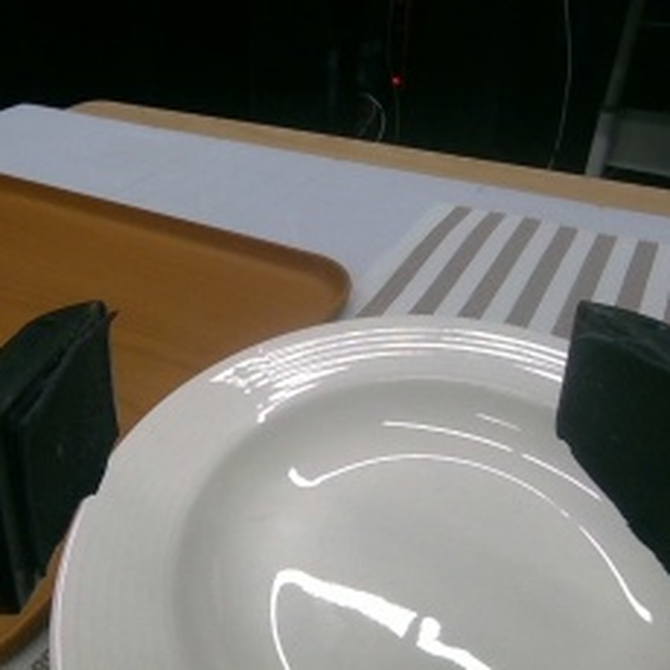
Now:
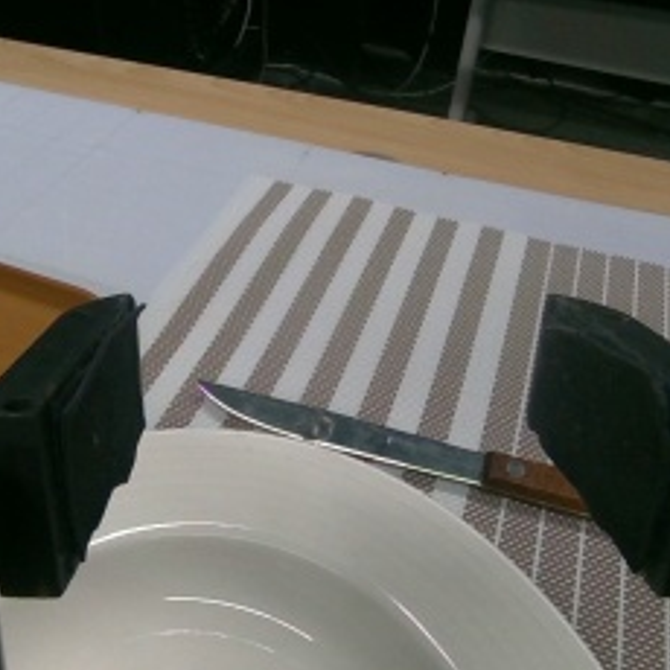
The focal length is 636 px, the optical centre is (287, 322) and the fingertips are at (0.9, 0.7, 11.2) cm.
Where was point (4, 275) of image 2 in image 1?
[268, 249]
